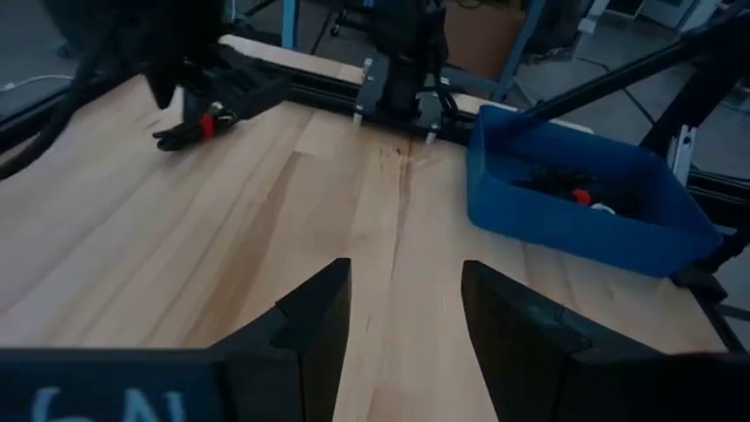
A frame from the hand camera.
Distance from the fingertips to the blue tray at (563, 223): 0.339 m.
